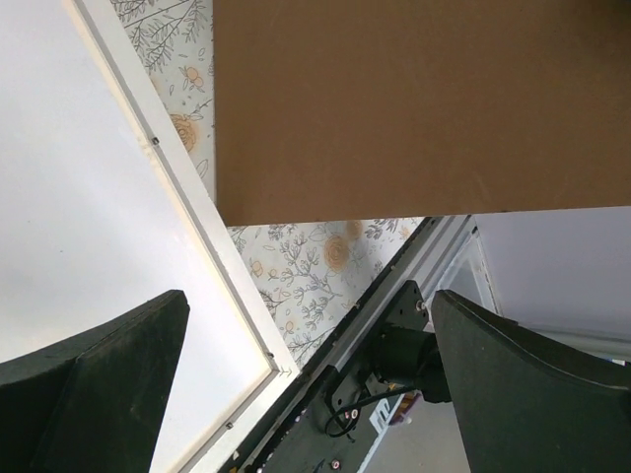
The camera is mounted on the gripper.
d(the surface at x=436, y=186, the surface at x=85, y=363) (mm): 209
d(the surface at x=432, y=76, the surface at x=53, y=94) (mm): 232
d(the surface at x=476, y=376, the surface at x=245, y=89) (mm): 281
depth of the surface at x=85, y=363 (mm): 83
sensor-to-surface at x=6, y=302 distance (mm): 244
